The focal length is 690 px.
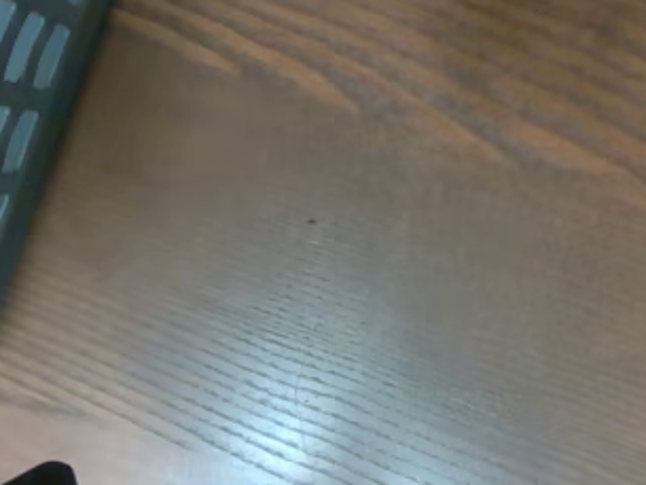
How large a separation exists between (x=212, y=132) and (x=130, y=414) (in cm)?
14.4

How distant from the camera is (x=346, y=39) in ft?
1.058

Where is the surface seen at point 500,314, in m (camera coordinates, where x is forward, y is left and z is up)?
(0.317, -0.084, -0.034)

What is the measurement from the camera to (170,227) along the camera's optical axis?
1.118ft

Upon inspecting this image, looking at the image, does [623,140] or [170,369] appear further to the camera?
[170,369]

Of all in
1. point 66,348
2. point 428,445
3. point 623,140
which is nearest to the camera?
point 623,140

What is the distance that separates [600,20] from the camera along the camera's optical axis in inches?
11.93

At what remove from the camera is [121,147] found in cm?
34.3

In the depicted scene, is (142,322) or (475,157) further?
(142,322)

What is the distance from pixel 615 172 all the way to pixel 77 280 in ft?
0.860

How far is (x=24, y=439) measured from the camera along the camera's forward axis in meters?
0.359

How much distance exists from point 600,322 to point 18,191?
0.265m

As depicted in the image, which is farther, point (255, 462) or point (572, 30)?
point (255, 462)

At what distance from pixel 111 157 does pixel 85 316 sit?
7.8 cm

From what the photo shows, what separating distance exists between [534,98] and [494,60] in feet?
0.084

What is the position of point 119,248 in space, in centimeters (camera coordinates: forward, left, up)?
(34.6, 9.6, -0.3)

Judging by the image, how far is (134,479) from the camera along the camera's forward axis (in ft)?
1.153

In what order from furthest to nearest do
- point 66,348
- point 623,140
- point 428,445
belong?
1. point 66,348
2. point 428,445
3. point 623,140

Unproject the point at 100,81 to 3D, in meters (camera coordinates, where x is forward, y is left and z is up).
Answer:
(0.343, 0.104, 0.076)

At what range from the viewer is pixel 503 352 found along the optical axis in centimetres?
31.8

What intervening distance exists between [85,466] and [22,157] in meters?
0.156

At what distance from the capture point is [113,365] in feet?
1.147

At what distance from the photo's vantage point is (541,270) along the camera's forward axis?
313mm
